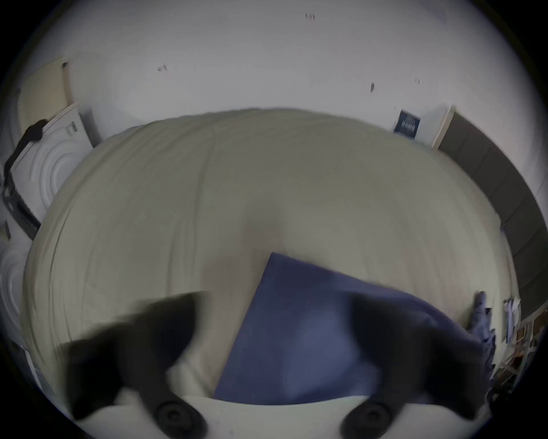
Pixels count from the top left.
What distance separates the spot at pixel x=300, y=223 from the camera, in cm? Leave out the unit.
20.2
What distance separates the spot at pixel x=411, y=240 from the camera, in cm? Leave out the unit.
19.5
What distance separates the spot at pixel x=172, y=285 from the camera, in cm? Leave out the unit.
14.4
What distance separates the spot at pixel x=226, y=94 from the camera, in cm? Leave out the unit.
54.2
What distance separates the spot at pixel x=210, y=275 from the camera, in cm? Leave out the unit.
15.6
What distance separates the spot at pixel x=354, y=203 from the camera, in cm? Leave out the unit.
23.2
